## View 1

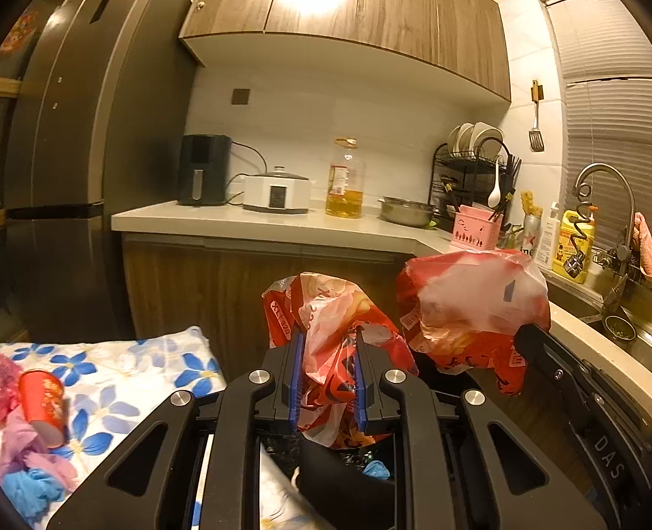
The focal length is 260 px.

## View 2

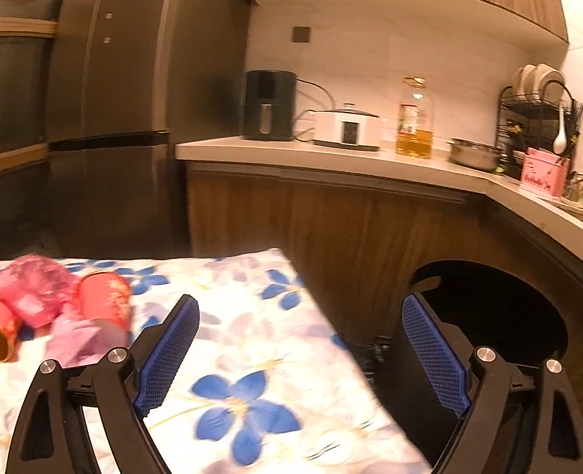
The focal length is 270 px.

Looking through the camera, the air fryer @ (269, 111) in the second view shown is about 0.985 meters away.
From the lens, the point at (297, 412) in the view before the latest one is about 0.074 meters away.
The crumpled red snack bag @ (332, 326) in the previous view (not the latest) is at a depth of 0.100 meters.
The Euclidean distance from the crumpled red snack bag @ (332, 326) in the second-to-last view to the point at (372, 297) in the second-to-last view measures 0.748 meters.
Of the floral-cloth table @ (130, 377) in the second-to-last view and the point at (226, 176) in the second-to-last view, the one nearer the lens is the floral-cloth table @ (130, 377) in the second-to-last view.
